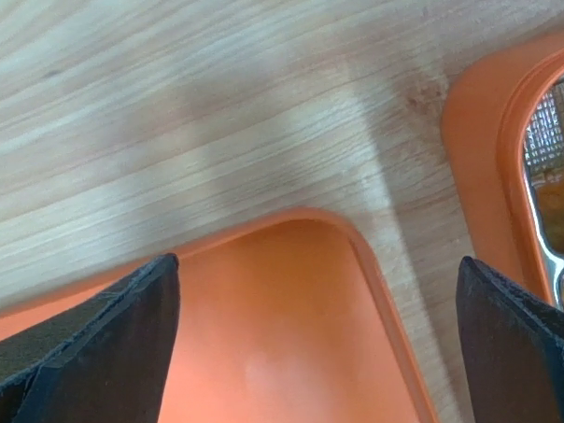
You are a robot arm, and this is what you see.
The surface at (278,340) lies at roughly 201mm from the camera.
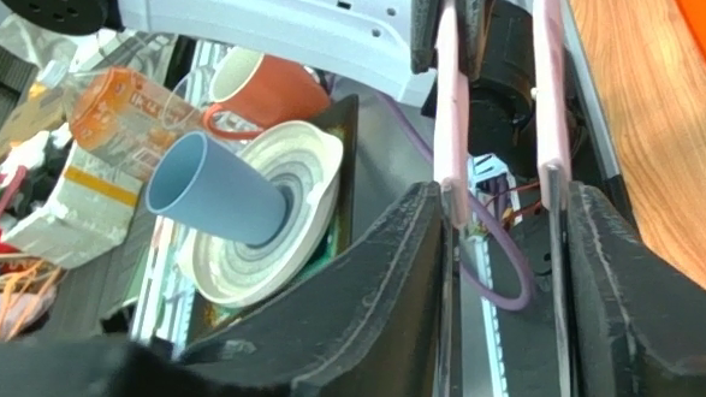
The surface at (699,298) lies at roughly 82mm from the camera.
